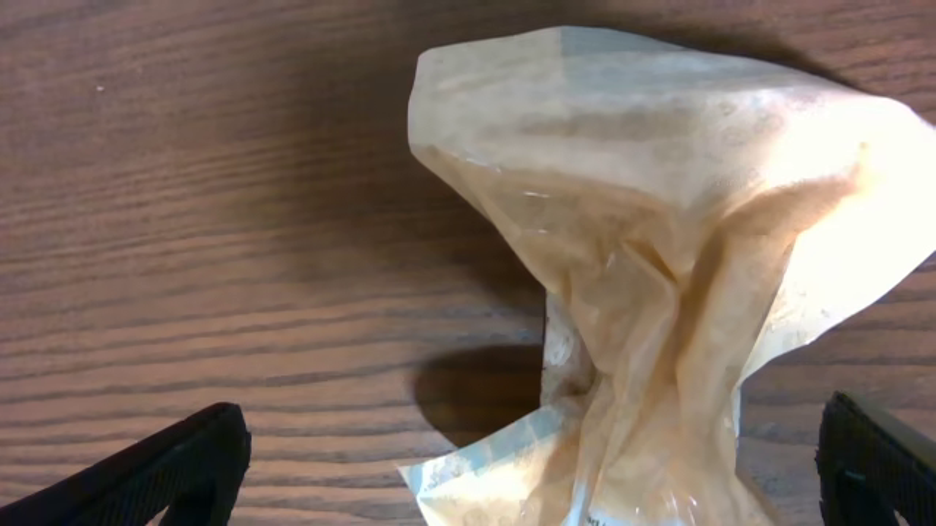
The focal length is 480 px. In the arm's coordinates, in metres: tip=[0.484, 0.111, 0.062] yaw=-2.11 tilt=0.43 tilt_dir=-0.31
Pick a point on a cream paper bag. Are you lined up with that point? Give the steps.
Cream paper bag: pixel (699, 184)
Where the gripper would land: (489, 353)
Offset right in the picture: about 0.054 m
Offset up in the picture: about 0.052 m
Picture right, in the arm's axes = (cos(yaw), sin(yaw)) = (cos(-2.11), sin(-2.11)) = (-0.513, -0.858)
Picture up, in the arm's axes = (-sin(yaw), cos(yaw)) = (0.858, -0.513)
Move = offset right * picture right + offset up * picture up = 0.054 * (-0.513, -0.858) + 0.052 * (0.858, -0.513) = (0.017, -0.073) m
Goal = tip + move = (0.484, 0.111) + (0.017, -0.073) = (0.501, 0.038) m
Distance to move = sqrt(0.017^2 + (-0.073)^2) = 0.075 m
Lined up (within 0.02 m)? 0.075 >= 0.02, so no
